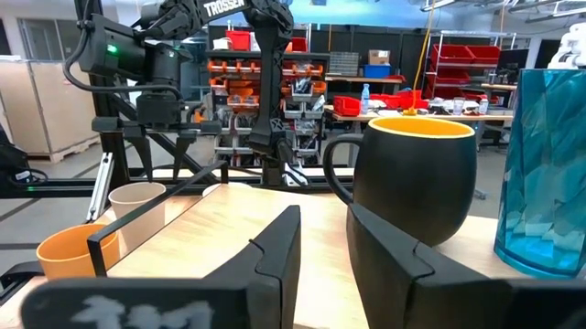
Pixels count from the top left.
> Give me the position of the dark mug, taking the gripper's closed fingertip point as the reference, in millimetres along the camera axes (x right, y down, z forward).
80, -21, 112
